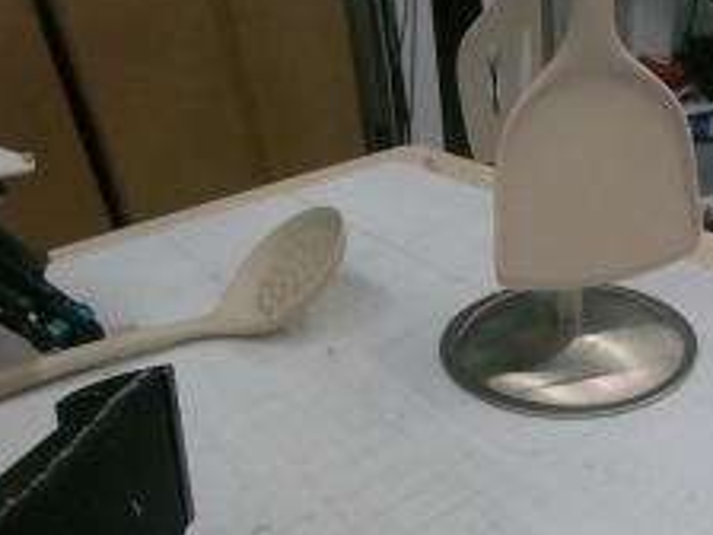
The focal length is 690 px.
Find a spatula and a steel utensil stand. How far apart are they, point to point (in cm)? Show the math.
Spatula: pixel (596, 157), depth ≈ 30.2 cm
Steel utensil stand: pixel (571, 351), depth ≈ 38.8 cm
Difference in the image plane ≈ 8.4 cm
Depth difference = 38.8 - 30.2 = 8.6 cm
Total distance = √(difference in the image plane² + depth difference²) = √(8.4² + 8.6²) = 12.0 cm
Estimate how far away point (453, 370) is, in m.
0.391
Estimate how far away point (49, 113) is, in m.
1.701
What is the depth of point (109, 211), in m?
1.886
